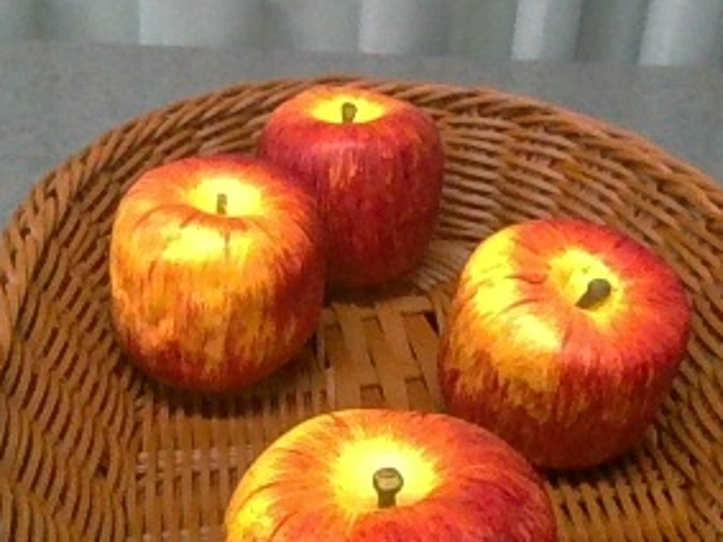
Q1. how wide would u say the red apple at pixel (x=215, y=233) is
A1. 6.3 centimetres

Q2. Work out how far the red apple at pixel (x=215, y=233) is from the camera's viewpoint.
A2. 29.4 centimetres

